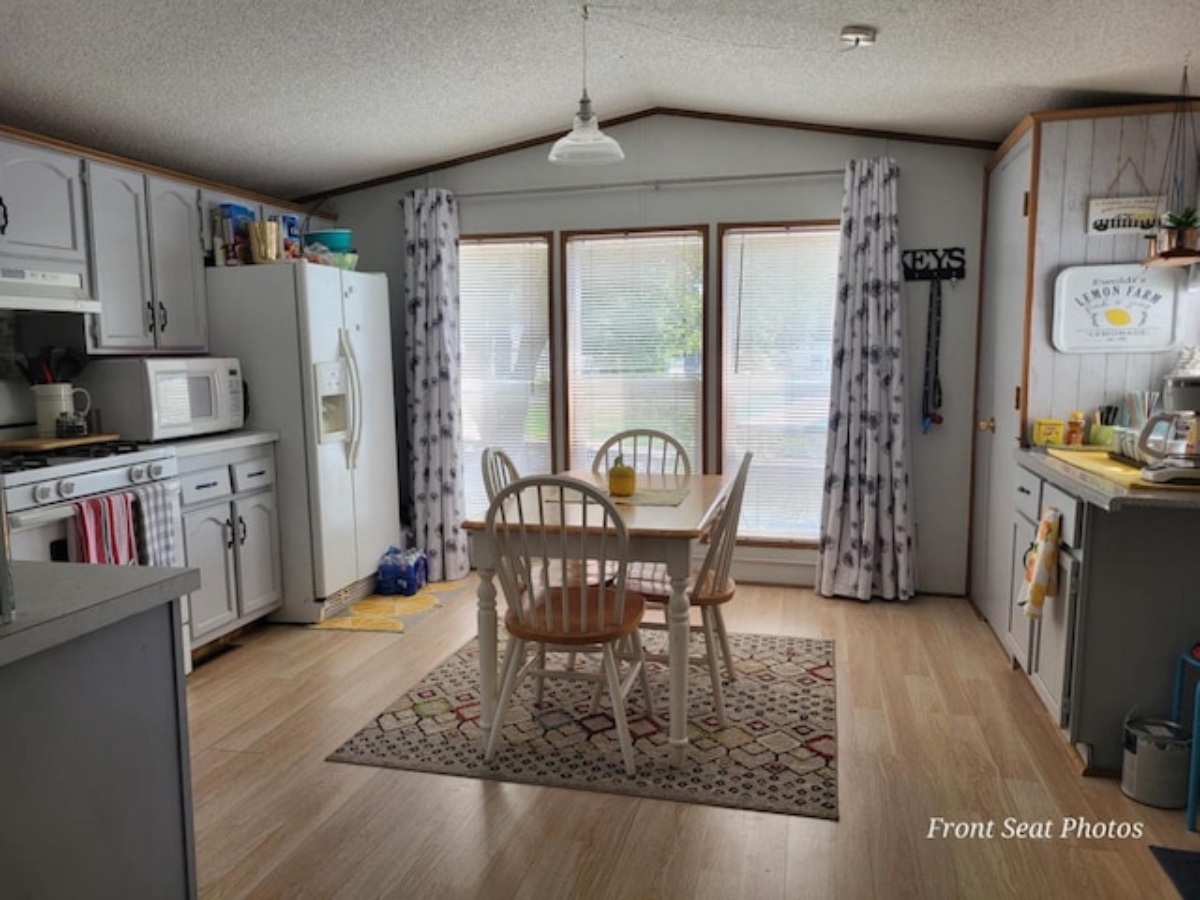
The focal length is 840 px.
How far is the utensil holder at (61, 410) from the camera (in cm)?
335.4
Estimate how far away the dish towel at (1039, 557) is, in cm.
278.3
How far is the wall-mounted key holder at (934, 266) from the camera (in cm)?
434.8
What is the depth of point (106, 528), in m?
3.039
